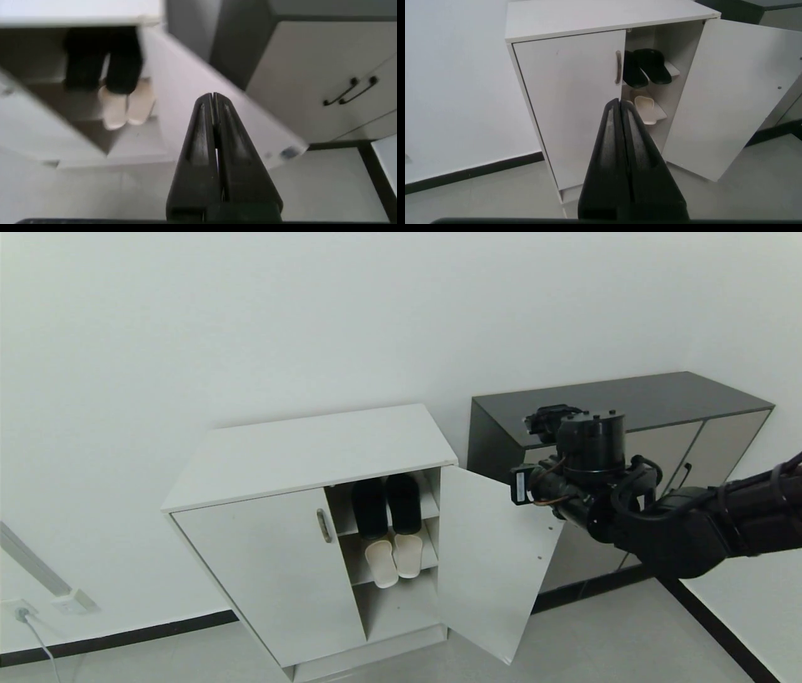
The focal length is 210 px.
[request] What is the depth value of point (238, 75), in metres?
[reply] 0.518 m
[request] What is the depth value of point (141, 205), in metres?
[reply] 0.912 m
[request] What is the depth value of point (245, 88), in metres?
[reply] 0.481 m
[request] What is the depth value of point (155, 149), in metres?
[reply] 0.924 m
